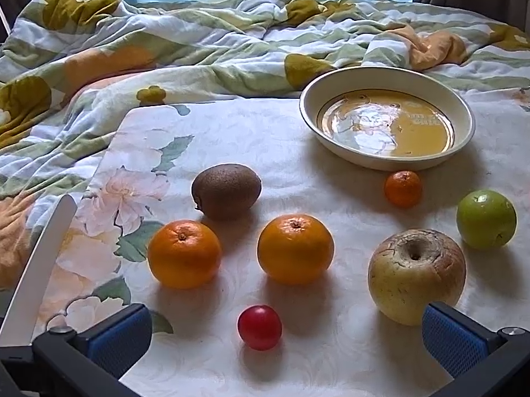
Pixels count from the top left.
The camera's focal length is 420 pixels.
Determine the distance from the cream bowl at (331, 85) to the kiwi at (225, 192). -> ~0.228 m
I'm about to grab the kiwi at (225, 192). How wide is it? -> ~0.061 m
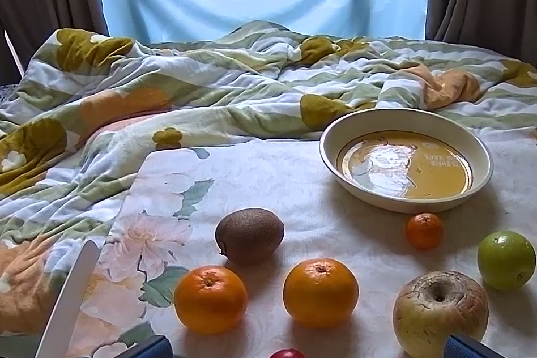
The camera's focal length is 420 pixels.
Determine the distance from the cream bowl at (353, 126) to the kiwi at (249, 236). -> ~0.231 m
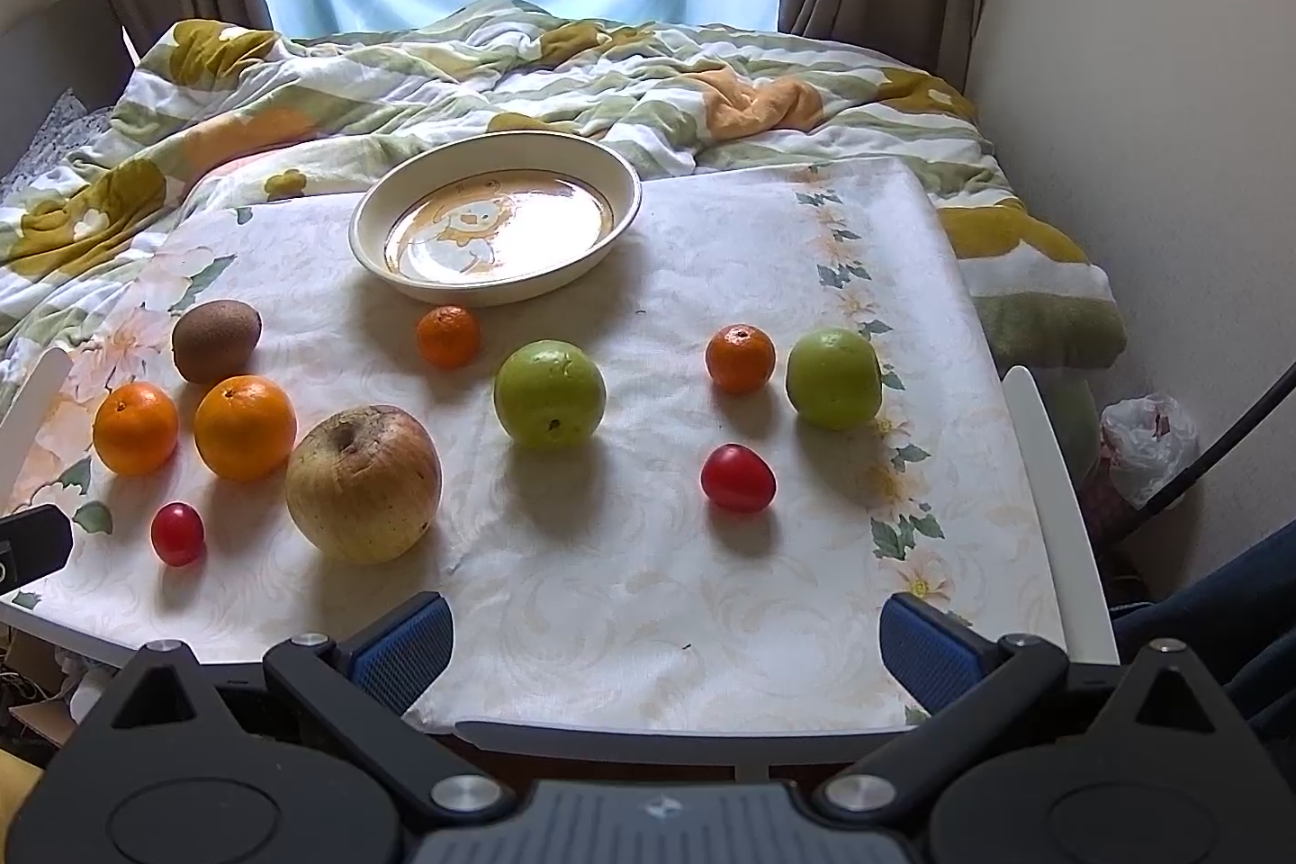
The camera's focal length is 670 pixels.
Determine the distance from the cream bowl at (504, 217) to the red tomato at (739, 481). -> ~0.272 m
